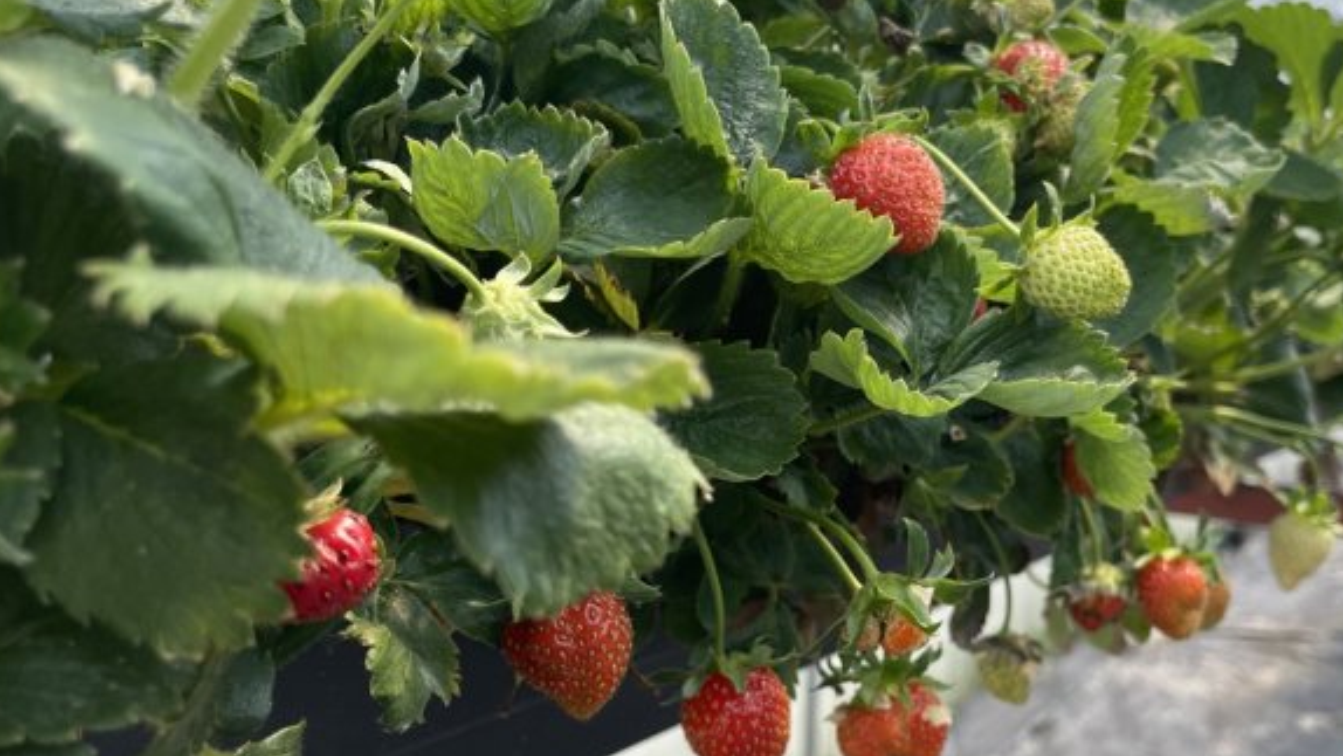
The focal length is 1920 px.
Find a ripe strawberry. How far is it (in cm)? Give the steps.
Pixel: (574, 651)
Edge pixels: (515, 670), (630, 633)
Size in the image = √((630 - 515)² + (670 - 633)²) = 121 px
Real size ≈ 3.2 cm
Depth = focal length × real size / size in the image = 1920 × 3.2 / 121 = 50.8 cm
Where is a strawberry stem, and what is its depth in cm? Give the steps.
Pixel: (410, 246)
Edge pixels: (321, 221), (485, 289)
Size in the image = √((485 - 321)² + (289 - 221)²) = 178 px
Real size ≈ 3.8 cm
Depth = focal length × real size / size in the image = 1920 × 3.8 / 178 = 41.0 cm
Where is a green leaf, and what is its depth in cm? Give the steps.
Pixel: (384, 326)
Edge pixels: (104, 293), (703, 392)
Size in the image = √((703 - 104)² + (392 - 293)²) = 607 px
Real size ≈ 9.2 cm
Depth = focal length × real size / size in the image = 1920 × 9.2 / 607 = 29.1 cm
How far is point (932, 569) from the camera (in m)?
0.596
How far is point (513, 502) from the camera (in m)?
0.328
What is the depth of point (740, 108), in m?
0.524
